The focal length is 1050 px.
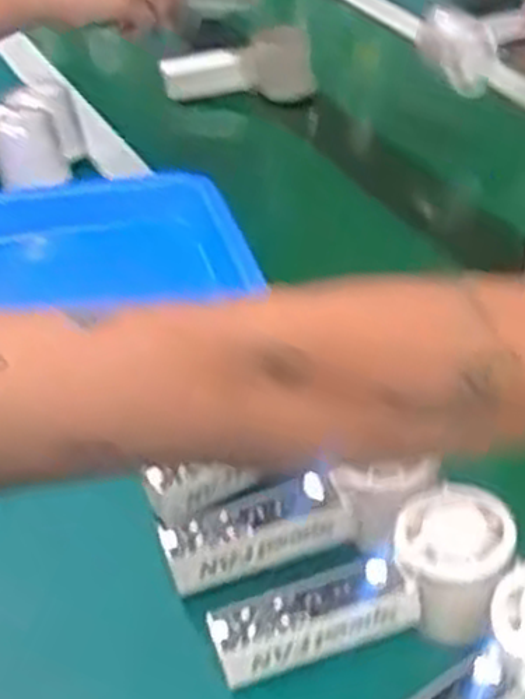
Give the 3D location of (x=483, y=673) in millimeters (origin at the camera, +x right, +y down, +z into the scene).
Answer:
(95, 140, 436)

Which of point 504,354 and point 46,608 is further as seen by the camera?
point 46,608

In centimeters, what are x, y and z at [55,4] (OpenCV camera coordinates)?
(-16.1, -26.9, 89.1)

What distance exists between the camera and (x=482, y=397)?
410mm

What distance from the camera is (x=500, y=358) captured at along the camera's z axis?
0.410 m

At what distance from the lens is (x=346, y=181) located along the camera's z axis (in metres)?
1.154

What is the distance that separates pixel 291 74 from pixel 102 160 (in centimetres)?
23.1

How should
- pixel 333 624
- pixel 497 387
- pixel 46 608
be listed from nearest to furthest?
1. pixel 497 387
2. pixel 333 624
3. pixel 46 608

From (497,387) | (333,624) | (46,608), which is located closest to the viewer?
(497,387)

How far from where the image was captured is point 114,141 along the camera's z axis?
1.085m

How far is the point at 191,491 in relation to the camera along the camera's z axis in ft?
1.891

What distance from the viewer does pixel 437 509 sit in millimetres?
494

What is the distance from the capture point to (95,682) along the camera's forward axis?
1.984 ft

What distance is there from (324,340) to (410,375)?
3.7 centimetres

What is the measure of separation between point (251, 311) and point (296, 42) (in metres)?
0.822

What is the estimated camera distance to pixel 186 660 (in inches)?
23.78

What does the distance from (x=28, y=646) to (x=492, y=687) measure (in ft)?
0.975

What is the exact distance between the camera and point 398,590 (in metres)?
0.489

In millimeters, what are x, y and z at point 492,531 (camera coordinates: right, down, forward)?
(109, 86, 487)

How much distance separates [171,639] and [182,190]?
15.89 inches

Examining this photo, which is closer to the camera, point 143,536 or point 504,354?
point 504,354

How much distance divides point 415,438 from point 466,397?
26mm
